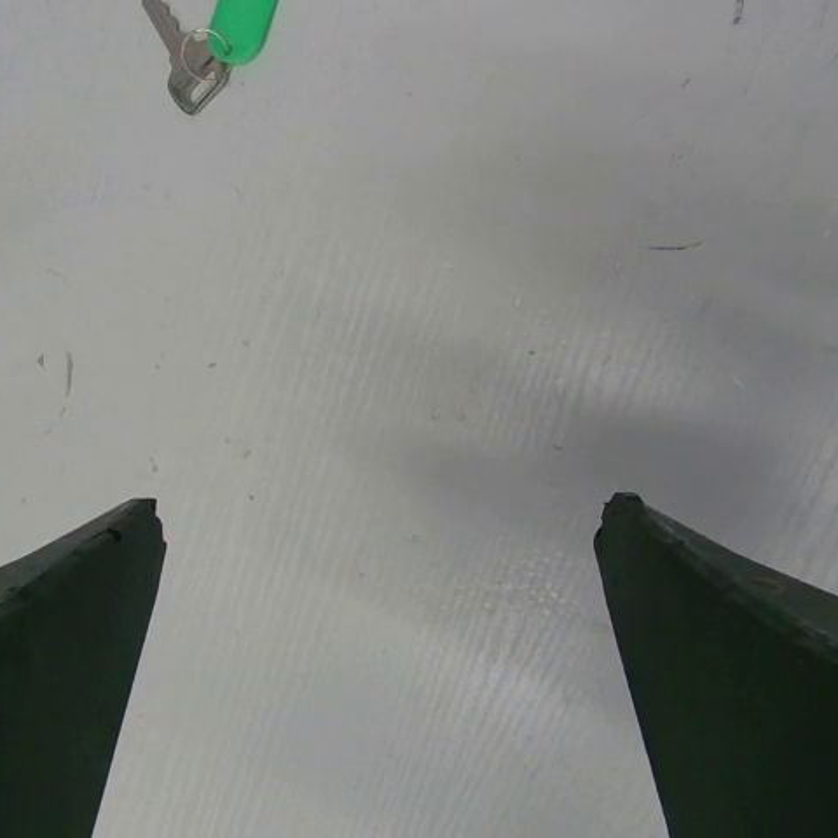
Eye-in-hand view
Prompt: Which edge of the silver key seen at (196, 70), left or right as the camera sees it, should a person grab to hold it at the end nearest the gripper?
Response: right

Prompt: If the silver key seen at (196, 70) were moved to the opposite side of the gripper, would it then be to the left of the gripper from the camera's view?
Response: no

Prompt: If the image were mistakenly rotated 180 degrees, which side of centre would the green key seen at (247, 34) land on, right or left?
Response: right

